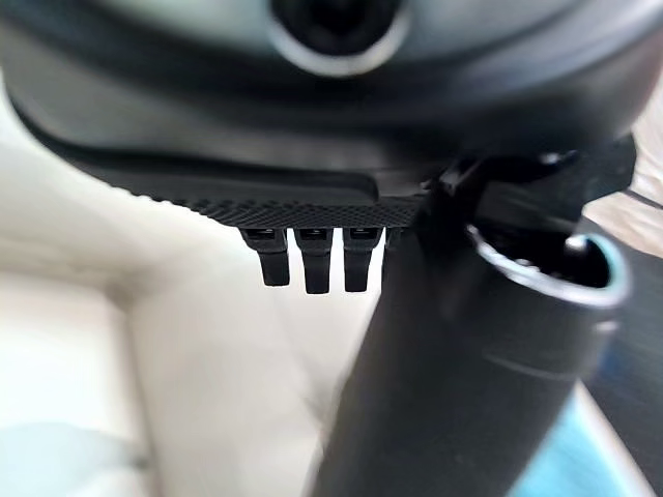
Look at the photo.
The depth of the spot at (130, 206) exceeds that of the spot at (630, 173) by 8.5 inches.
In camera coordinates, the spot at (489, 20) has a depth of 1.7 inches.
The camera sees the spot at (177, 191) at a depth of 2.5 inches.
